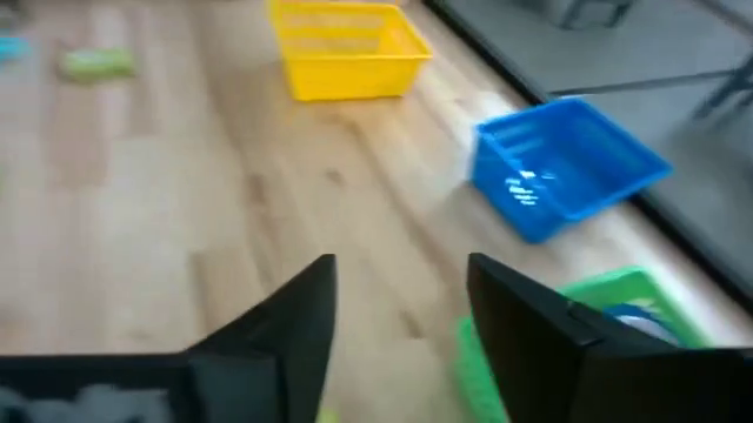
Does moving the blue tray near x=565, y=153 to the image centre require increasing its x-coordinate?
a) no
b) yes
a
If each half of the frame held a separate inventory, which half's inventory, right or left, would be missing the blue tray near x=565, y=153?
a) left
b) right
a
